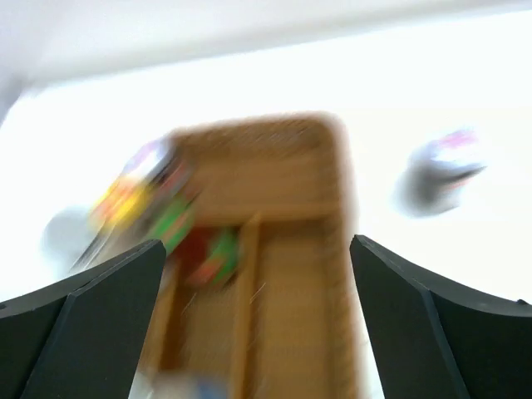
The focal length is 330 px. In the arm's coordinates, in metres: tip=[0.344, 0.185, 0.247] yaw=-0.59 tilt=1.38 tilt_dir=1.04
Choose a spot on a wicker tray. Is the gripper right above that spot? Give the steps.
Wicker tray: pixel (274, 334)
Where the gripper would land: (322, 318)
Error right in the image ≈ -0.051 m
Error up in the image ≈ -0.012 m
Image right, in the arm's axes = (cos(yaw), sin(yaw)) = (cos(-0.59), sin(-0.59)) = (0.831, -0.556)
Image up, in the arm's axes = (-sin(yaw), cos(yaw)) = (0.556, 0.831)
Move = error right · image right + error up · image up = -0.051 · (0.831, -0.556) + (-0.012) · (0.556, 0.831) = (-0.049, 0.018) m
Target = tip + move = (0.344, 0.185) + (-0.049, 0.018) = (0.295, 0.203) m
Distance to move = √((-0.049)² + 0.018²) = 0.052 m
Lined up (within 0.02 m)? 0.052 ≥ 0.02, so no
